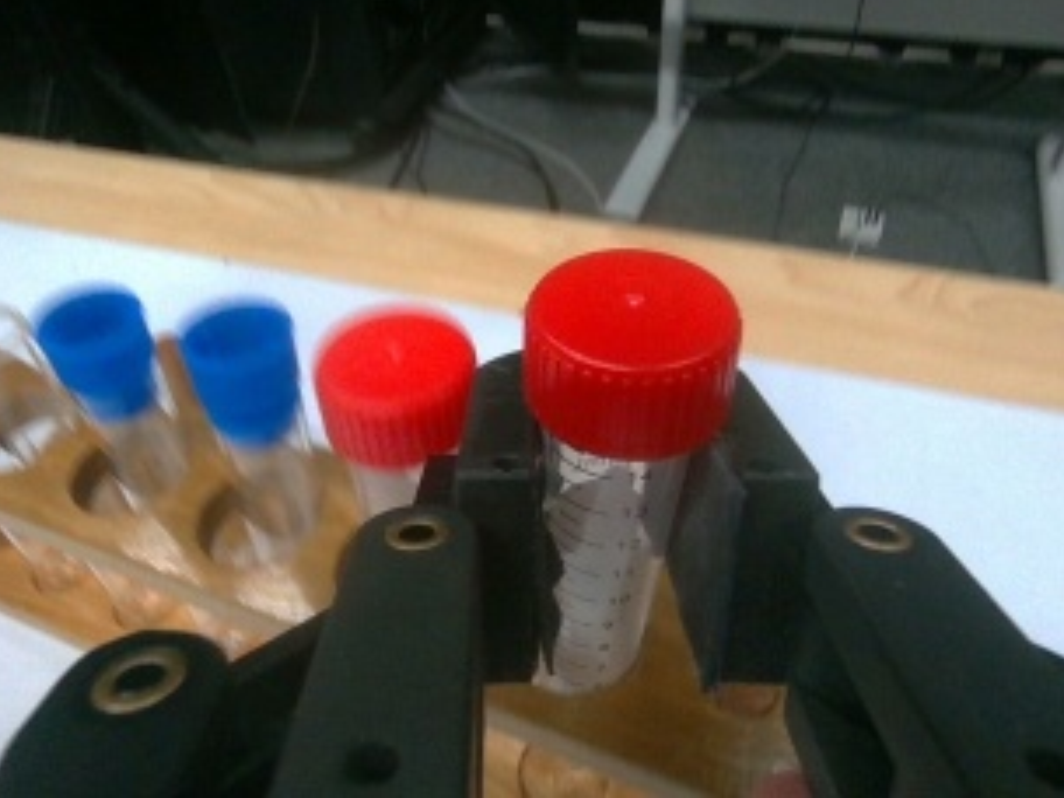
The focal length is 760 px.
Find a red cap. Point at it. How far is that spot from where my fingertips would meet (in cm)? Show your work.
Where the fingertips would meet: pixel (587, 421), depth ≈ 11.2 cm
Red cap: pixel (635, 316), depth ≈ 6.1 cm
Ahead = object depth - fingertip depth = 6.1 - 11.2 = -5.1 cm
Right of the fingertips ≈ 0.0 cm
Down from the fingertips ≈ -1.1 cm
Total distance = sqrt(ahead^2 + right^2 + down^2) = sqrt((-5.1)^2 + 0.0^2 + (-1.1)^2) = 5.2 cm
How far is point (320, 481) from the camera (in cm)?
13.8
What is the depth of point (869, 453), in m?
0.247
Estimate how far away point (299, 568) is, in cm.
12.9
